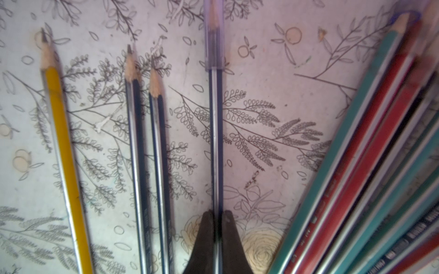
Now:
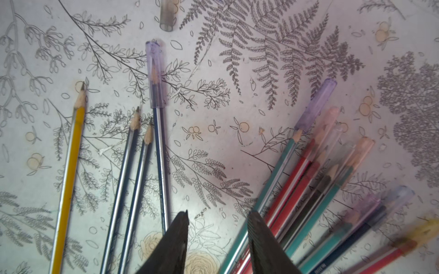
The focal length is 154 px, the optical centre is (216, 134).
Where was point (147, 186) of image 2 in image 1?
[171, 160]
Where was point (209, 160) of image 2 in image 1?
[249, 102]
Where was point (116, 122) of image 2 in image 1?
[105, 79]
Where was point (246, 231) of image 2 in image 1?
[321, 190]
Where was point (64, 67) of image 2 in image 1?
[12, 16]
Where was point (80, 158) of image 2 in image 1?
[75, 143]
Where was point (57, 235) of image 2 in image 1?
[76, 244]
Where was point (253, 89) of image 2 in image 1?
out of view
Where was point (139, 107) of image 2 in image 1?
[131, 48]
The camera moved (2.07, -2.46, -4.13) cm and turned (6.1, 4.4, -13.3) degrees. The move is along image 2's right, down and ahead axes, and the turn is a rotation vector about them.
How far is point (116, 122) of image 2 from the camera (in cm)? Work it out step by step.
Match in image 1: (105, 79)
Lens distortion: small
Without the rotation = (105, 79) rotated by (-6.1, -4.4, 13.3) degrees = (106, 69)
Disparity in y = 69 − 122 = -53 px
Pixels from centre = 69 − 134 = -65 px
Depth = (focal length × move down − pixels from centre × move ahead) / disparity = (154 × (-2.46) − (-65) × (-4.13)) / (-53) = (-378.84 − 268.45) / (-53) = -647.29 / (-53) = 12.2 cm
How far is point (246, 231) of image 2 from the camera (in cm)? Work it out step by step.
Match in image 1: (321, 190)
Lens distortion: small, but non-square pixels can throw off triangulation
Estimated depth ≈ 13.7 cm
